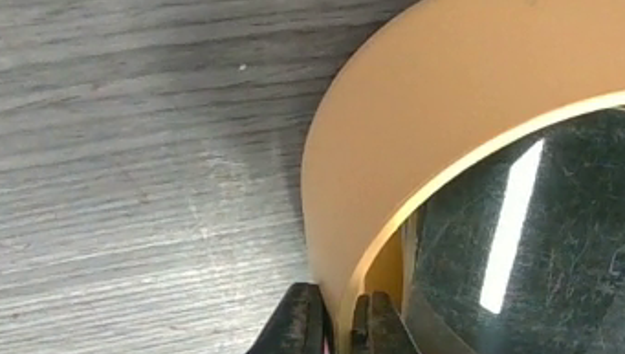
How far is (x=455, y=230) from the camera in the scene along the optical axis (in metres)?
0.129

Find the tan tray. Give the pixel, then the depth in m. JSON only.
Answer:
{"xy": [594, 13], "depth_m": 0.111}

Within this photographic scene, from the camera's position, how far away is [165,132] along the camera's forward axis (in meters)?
0.140

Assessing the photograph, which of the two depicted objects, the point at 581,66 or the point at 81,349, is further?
the point at 81,349

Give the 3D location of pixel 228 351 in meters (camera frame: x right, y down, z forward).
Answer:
(-0.020, 0.042, 0.189)

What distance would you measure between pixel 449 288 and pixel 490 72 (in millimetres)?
44

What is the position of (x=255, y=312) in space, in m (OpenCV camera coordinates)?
(-0.013, 0.031, 0.181)

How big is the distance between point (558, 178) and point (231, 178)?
6.2cm

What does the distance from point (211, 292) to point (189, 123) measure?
0.047m

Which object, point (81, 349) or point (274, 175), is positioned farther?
point (81, 349)

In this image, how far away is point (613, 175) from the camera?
118 mm

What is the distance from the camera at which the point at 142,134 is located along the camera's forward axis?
140 mm

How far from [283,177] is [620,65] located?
0.233 ft

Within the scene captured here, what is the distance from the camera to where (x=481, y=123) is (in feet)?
0.338

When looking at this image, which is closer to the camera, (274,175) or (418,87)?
(418,87)

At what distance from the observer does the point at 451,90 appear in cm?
11.0

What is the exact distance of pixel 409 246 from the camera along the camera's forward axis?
0.449 feet

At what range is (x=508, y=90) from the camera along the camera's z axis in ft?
0.344
